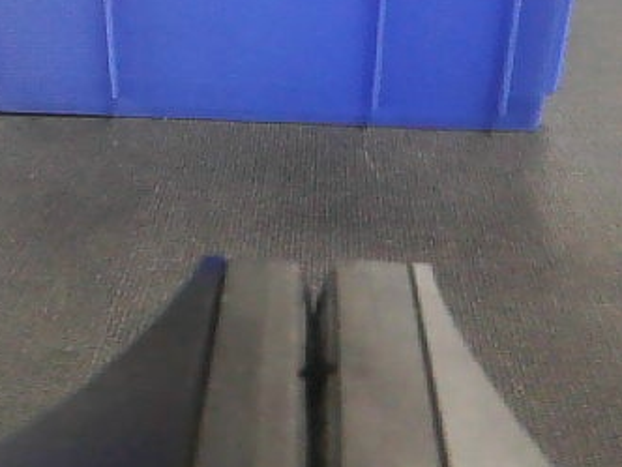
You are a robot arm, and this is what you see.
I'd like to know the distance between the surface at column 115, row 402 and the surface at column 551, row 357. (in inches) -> roughly 10.6in
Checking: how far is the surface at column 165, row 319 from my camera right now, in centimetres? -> roughly 10.3cm
